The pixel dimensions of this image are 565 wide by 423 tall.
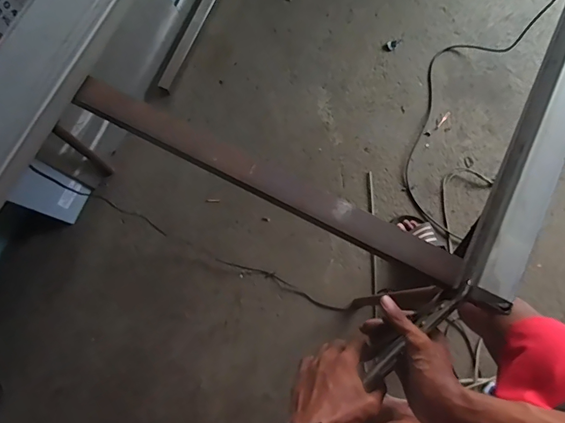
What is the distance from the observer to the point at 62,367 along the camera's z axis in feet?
3.933

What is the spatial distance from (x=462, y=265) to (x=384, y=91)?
1.050 meters

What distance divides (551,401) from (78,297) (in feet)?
4.017

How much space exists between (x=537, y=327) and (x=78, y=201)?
1.235m

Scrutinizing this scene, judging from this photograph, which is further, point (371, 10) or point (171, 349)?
point (371, 10)

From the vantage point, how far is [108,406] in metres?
1.192

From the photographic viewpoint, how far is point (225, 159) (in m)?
0.503

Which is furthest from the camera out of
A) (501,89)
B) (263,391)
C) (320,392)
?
(501,89)

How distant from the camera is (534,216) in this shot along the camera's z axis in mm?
412

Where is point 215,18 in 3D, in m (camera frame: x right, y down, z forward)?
(-0.239, -0.690, 1.439)

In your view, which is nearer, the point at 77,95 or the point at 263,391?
the point at 77,95

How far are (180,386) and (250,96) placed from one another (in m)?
0.949

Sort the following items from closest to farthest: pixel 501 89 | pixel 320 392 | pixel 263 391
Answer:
pixel 320 392 → pixel 263 391 → pixel 501 89

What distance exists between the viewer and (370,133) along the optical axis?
135.9cm

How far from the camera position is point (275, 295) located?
125.0 cm

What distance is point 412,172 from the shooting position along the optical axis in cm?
133.6

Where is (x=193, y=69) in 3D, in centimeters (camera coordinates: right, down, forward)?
(-30.9, -49.4, 139.9)

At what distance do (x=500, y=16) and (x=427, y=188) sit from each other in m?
0.707

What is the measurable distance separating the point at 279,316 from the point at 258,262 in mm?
179

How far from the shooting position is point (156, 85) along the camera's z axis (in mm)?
1332

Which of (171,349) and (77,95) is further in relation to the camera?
(171,349)

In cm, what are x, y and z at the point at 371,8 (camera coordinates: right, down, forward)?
(31.8, -72.8, 144.2)

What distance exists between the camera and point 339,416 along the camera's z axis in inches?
17.25
